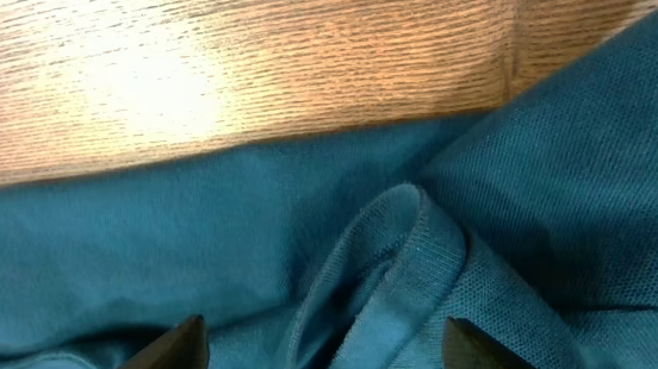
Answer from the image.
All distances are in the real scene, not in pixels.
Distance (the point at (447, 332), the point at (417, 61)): 4 inches
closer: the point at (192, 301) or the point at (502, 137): the point at (502, 137)
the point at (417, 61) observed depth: 6 inches
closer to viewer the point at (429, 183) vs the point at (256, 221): the point at (429, 183)
